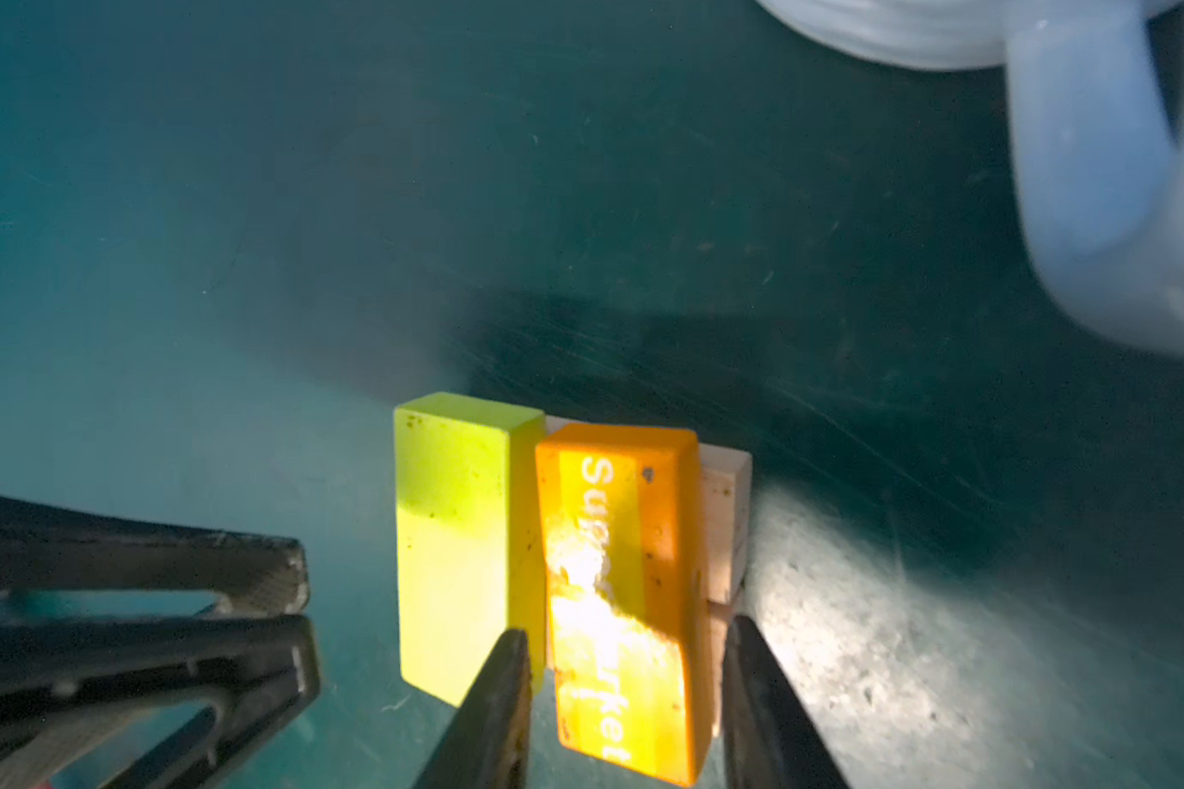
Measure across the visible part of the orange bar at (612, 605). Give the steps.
Actual size ~ 3.0 cm
Endpoints: (549, 610), (706, 600)
Size in the image = sqrt((706 - 549)**2 + (610 - 600)**2) = 157 px
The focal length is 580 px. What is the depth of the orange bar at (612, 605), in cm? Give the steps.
Distance = focal length * actual size / size in the image = 580 * 3.0 / 157 = 11.1 cm
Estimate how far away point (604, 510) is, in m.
0.103
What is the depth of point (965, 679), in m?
0.107
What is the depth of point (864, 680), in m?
0.115
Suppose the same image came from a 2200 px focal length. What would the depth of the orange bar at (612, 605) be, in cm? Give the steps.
Distance = focal length * actual size / size in the image = 2200 * 3.0 / 157 = 42.0 cm
